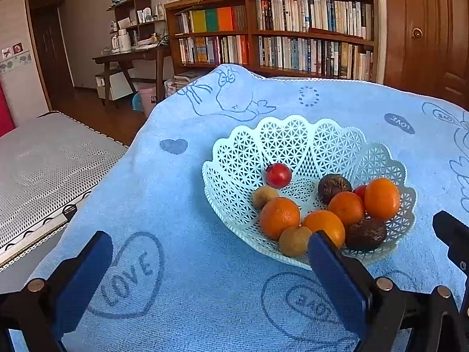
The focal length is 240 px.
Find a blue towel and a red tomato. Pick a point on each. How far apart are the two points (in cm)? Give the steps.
Blue towel: at (238, 334), depth ~ 14.3 cm
Red tomato: at (277, 174), depth ~ 26.3 cm
Difference across the image ~ 12.4 cm
Depth difference = 26.3 - 14.3 = 12.0 cm
Straight-line distance = sqrt(difference across the image**2 + depth difference**2) = sqrt(12.4**2 + 12.0**2) = 17.3 cm
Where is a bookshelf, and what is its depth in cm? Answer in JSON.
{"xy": [315, 38], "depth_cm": 122.1}
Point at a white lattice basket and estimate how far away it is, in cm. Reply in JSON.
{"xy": [324, 147], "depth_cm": 29.0}
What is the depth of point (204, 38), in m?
1.77
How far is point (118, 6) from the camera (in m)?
2.29
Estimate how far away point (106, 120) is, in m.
2.60
